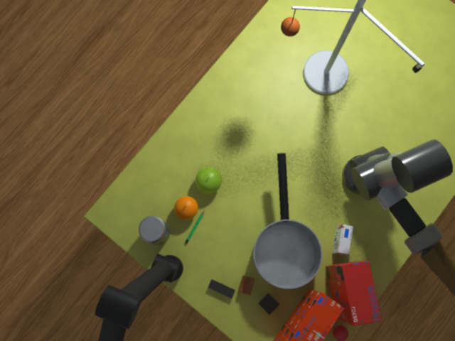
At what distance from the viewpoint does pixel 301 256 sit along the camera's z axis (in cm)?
143.9

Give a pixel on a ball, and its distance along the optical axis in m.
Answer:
(290, 26), 1.206 m

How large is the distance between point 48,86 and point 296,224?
4.657ft

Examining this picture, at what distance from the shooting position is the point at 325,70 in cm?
150.5

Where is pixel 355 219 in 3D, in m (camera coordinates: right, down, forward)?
(0.341, 0.130, 1.461)

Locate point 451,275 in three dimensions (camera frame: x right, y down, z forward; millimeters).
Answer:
(461, 218, 1130)

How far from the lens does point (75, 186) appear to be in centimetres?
225.9

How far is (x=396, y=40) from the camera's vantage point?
1089 millimetres

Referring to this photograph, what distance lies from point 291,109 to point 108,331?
0.856 metres

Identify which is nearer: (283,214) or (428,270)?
(283,214)

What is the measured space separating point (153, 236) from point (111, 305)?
1.583 feet

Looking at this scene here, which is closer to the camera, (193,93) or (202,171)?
(202,171)

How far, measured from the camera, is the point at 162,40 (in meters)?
2.374

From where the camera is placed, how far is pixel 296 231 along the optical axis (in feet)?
4.762

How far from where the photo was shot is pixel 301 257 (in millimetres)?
1439

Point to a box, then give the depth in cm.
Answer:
(354, 292), 123.4 cm

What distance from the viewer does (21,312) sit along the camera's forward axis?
7.116 ft

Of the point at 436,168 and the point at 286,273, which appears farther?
the point at 286,273

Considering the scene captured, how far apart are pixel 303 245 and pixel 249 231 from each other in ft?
0.475
